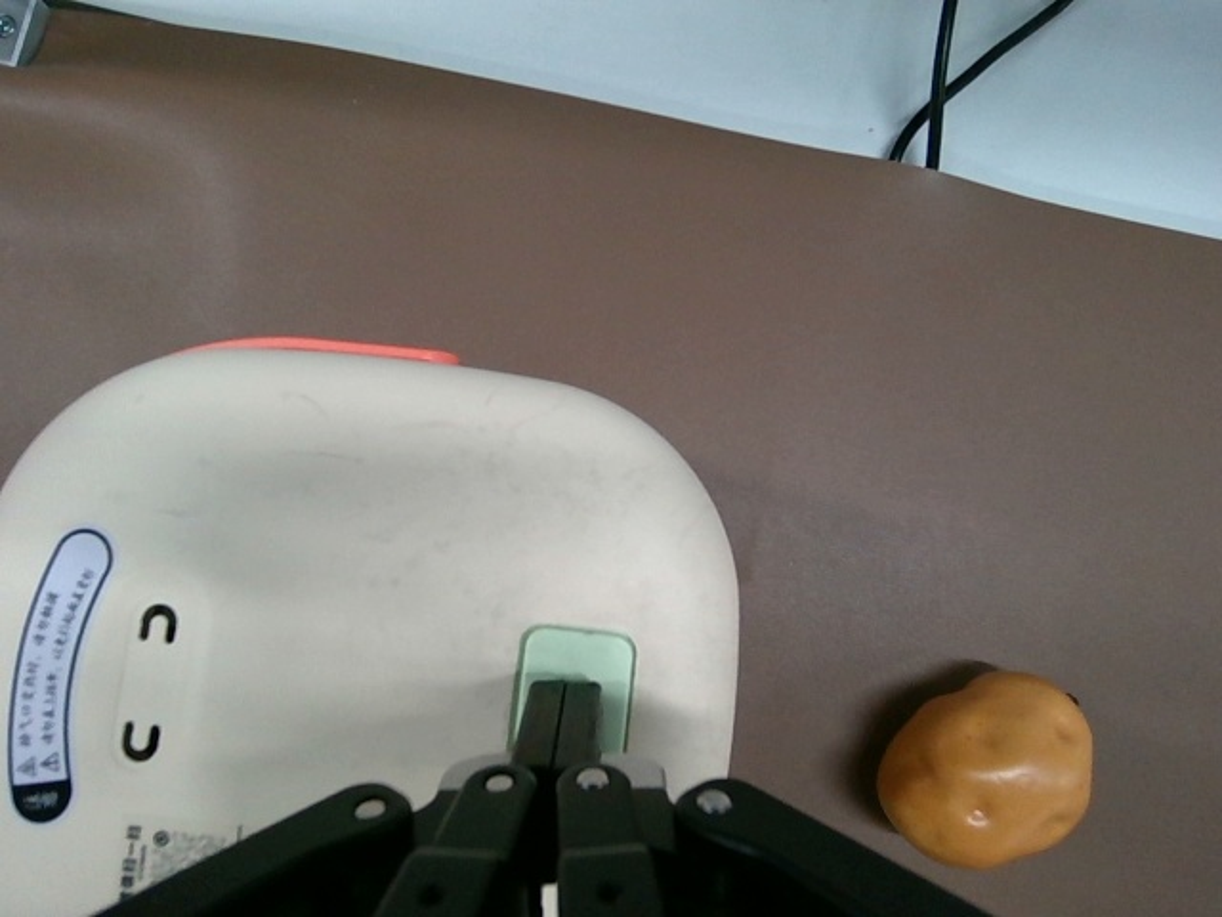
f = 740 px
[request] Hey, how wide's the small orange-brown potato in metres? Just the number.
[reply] 0.090
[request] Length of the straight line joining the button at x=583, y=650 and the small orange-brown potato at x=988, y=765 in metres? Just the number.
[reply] 0.215
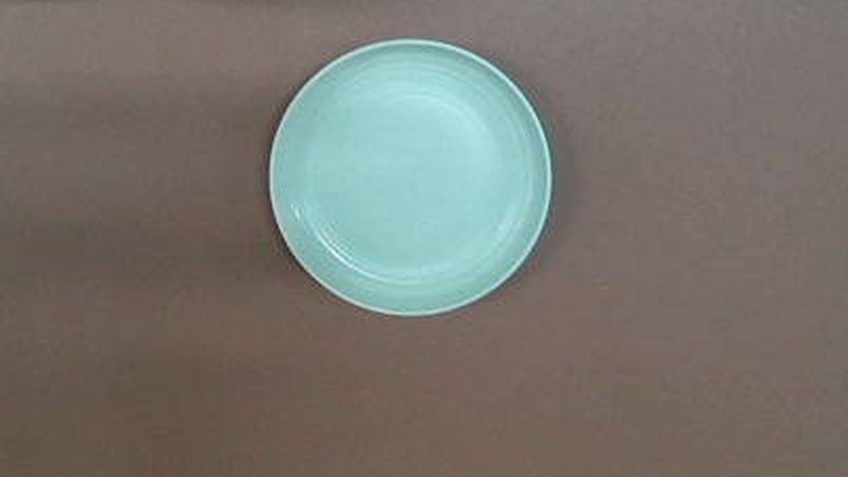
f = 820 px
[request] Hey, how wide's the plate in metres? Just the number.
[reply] 0.203
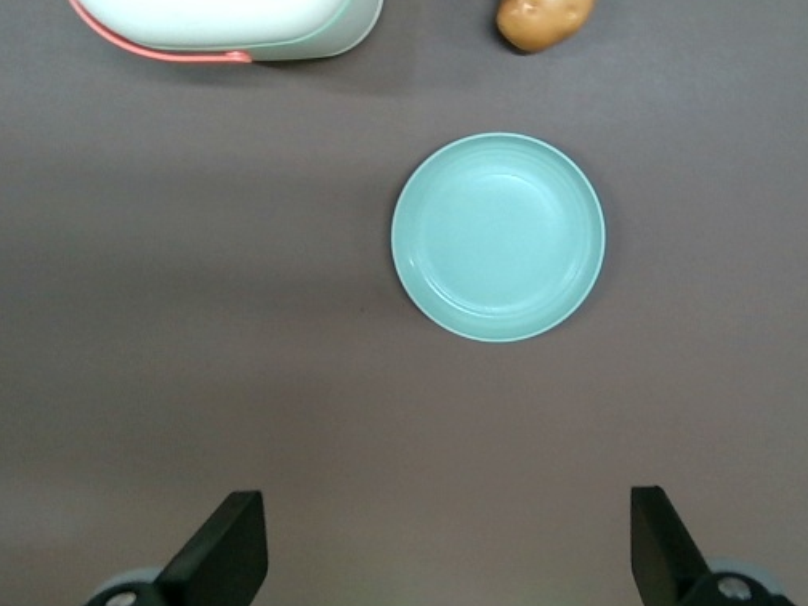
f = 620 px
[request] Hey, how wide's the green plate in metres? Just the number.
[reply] 0.202
